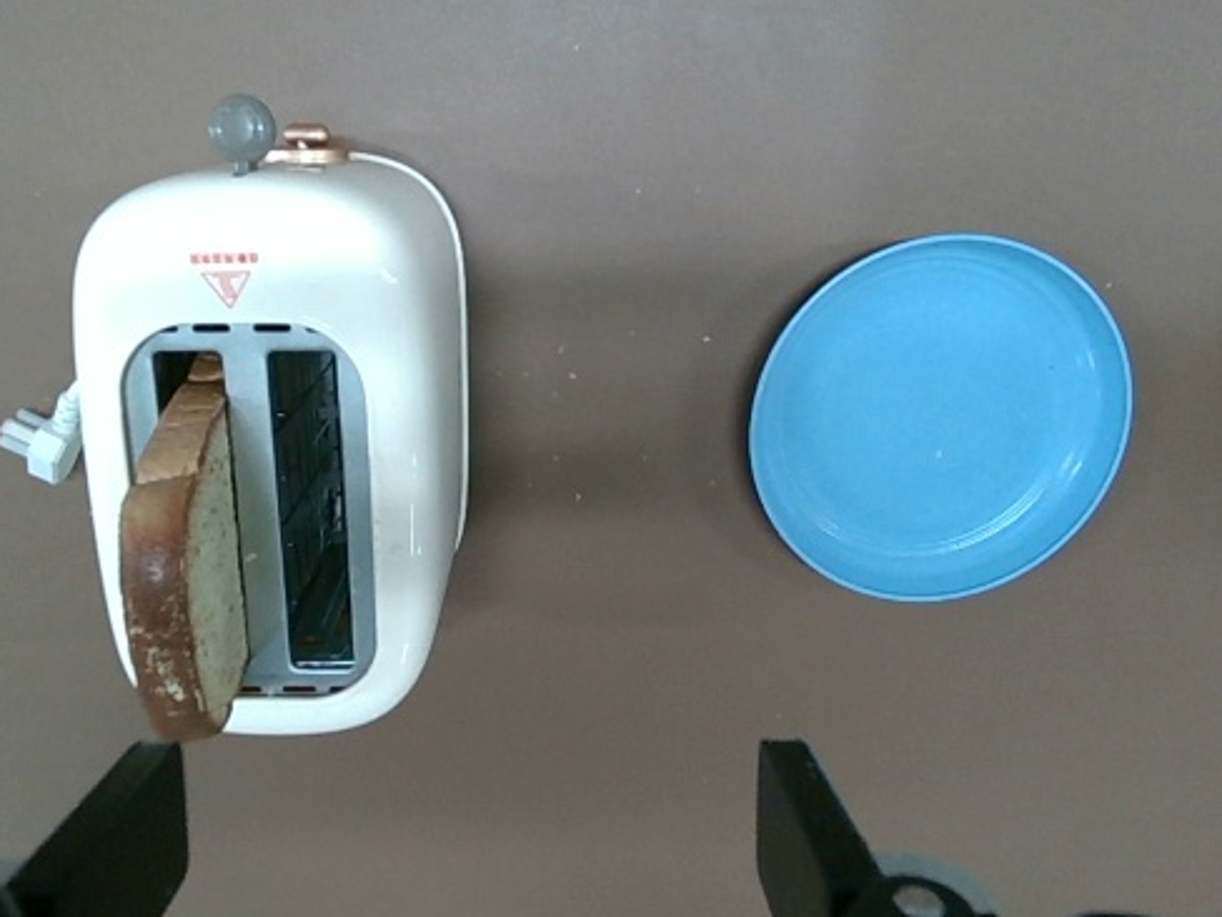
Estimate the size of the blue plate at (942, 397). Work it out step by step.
True size ~ 19.8 cm
Edges: (752, 418), (1130, 418)
Size in the image = 1130 - 752 = 378 px
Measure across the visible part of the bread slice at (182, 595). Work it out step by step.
True size ~ 11.1 cm
Edges: (167, 407), (194, 737)
Size in the image = sqrt((194 - 167)**2 + (737 - 407)**2) = 331 px
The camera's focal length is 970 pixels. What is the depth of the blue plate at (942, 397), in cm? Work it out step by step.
Depth = focal length * true size / size in the image = 970 * 19.8 / 378 = 50.8 cm
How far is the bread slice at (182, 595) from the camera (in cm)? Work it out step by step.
Depth = focal length * true size / size in the image = 970 * 11.1 / 331 = 32.5 cm
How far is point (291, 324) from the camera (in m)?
0.349
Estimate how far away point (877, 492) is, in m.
0.529
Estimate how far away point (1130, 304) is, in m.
0.508
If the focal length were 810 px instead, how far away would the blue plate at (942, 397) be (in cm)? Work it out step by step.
Depth = focal length * true size / size in the image = 810 * 19.8 / 378 = 42.4 cm
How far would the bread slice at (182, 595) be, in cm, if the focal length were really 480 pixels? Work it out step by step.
Depth = focal length * true size / size in the image = 480 * 11.1 / 331 = 16.1 cm
